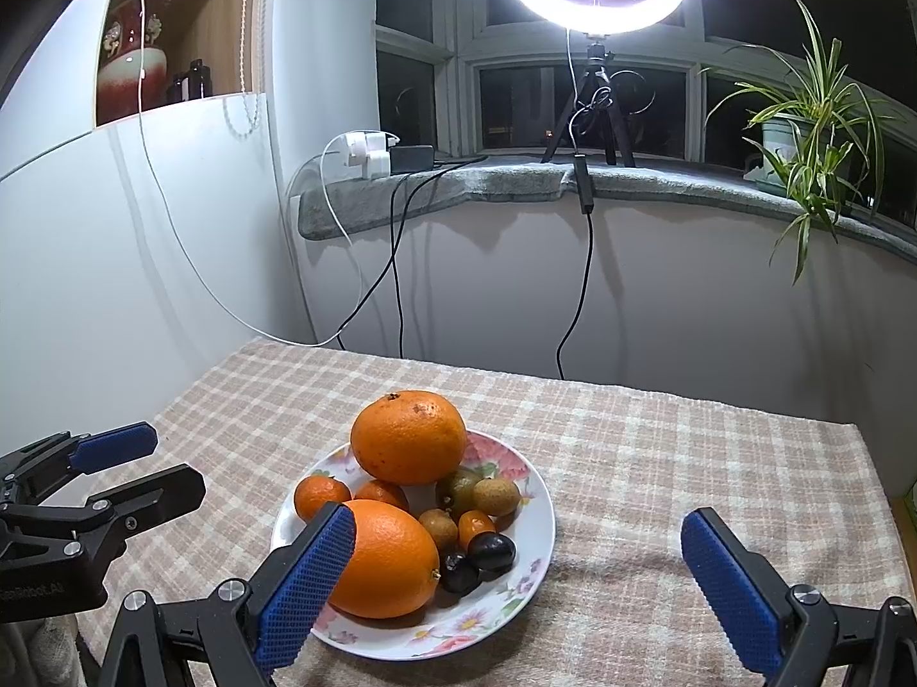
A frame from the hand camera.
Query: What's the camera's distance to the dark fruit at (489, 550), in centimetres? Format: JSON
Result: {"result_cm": 20.2}
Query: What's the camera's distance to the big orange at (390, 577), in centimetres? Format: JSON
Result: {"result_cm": 16.9}
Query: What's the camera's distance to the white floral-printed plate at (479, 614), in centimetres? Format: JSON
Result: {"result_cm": 18.1}
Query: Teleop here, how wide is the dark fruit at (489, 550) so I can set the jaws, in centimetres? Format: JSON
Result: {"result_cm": 2.6}
